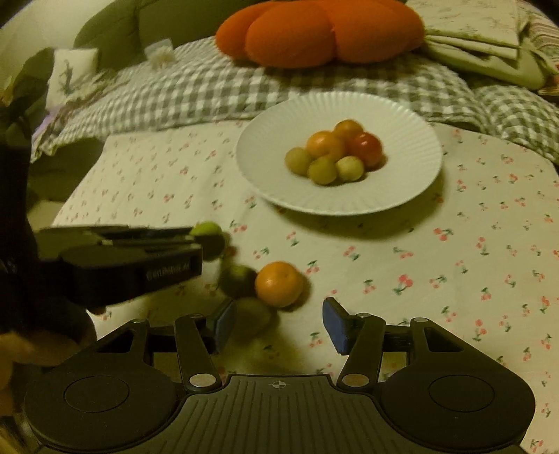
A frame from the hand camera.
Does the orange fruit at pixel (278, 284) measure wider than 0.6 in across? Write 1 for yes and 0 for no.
1
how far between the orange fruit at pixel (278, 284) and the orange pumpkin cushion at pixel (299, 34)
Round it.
12 in
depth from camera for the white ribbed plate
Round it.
9 in
